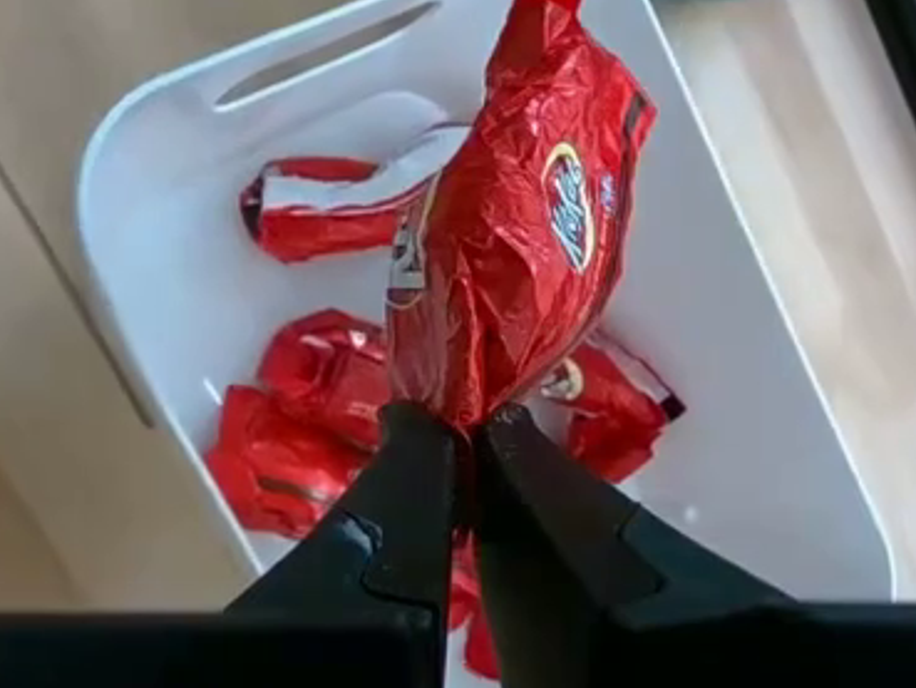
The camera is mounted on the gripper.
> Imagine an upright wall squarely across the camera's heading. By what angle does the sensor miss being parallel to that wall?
Around 59°
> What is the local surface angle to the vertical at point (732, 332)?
Around 4°
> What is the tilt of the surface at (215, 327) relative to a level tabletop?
Around 4°
